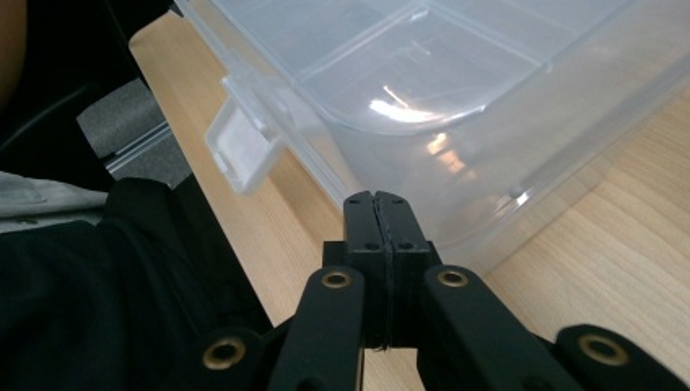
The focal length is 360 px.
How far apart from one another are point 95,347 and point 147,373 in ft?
0.120

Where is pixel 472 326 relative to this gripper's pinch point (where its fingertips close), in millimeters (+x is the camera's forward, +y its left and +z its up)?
(-56, -12, -14)

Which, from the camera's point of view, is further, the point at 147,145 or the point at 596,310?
the point at 147,145

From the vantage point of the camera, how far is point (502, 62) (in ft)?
0.979

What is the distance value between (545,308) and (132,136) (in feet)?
5.317

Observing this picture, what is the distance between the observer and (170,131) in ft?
4.597

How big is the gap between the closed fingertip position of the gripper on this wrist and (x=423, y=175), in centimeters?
17.3

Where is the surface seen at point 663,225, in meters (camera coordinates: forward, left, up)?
(0.219, -0.199, -0.019)

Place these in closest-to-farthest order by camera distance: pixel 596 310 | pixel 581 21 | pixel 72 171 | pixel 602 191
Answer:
pixel 596 310 < pixel 602 191 < pixel 581 21 < pixel 72 171

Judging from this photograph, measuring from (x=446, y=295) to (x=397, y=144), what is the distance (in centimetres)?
23.6

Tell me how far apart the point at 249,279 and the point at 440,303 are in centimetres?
23.2

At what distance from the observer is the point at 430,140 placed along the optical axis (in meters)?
0.285

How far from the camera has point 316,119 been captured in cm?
32.0

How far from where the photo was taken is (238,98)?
22.4cm

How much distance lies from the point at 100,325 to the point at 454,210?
10.09 inches

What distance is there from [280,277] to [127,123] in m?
1.562

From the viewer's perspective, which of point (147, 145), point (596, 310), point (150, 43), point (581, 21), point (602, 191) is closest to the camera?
point (596, 310)

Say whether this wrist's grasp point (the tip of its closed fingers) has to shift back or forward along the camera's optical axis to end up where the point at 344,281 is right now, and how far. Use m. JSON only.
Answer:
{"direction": "back", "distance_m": 0.041}

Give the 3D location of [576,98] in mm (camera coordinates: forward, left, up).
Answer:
(271, -179, 75)

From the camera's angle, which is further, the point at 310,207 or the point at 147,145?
the point at 147,145

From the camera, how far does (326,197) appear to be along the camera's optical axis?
290 mm

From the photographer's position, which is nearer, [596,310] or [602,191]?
[596,310]

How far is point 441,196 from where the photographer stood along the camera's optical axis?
26.5 centimetres

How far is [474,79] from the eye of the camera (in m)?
0.299

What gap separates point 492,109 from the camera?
0.283 meters

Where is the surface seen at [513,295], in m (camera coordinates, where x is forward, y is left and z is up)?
(0.221, -0.106, -0.063)

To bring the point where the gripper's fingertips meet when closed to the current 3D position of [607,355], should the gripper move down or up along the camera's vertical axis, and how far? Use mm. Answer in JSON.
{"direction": "down", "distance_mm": 18}
